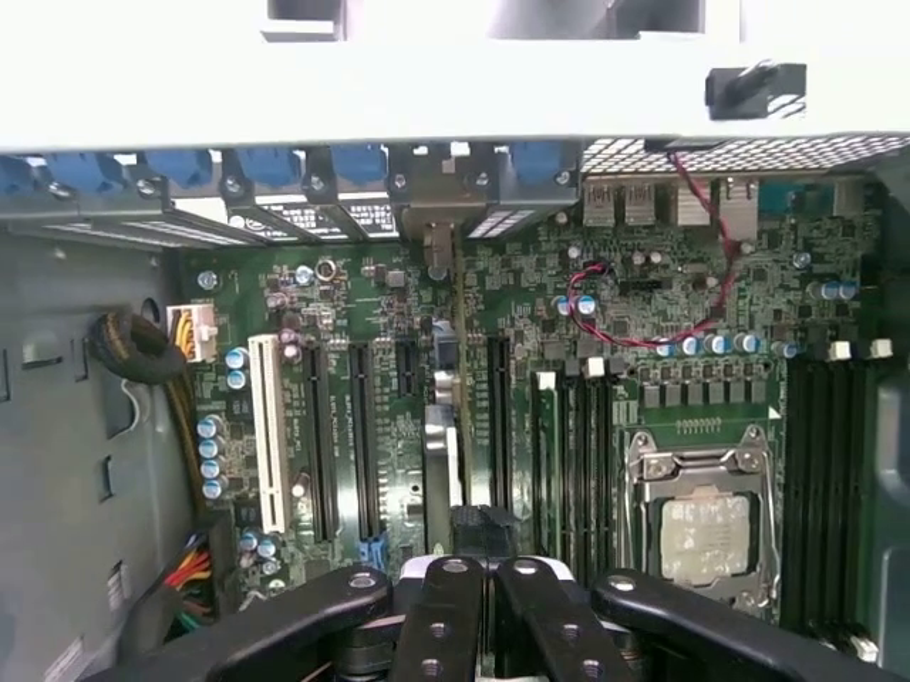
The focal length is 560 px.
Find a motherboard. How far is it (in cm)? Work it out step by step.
Position in the image: (364, 365)
Edge pixels: (195, 392), (786, 400)
Size in the image = sqrt((786 - 195)^2 + (400 - 392)^2) = 591 px
True size ≈ 27.4 cm
Depth = focal length * true size / size in the image = 560 * 27.4 / 591 = 26.0 cm
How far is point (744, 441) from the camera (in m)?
0.265
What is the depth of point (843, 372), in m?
0.262
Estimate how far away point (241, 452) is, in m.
0.249
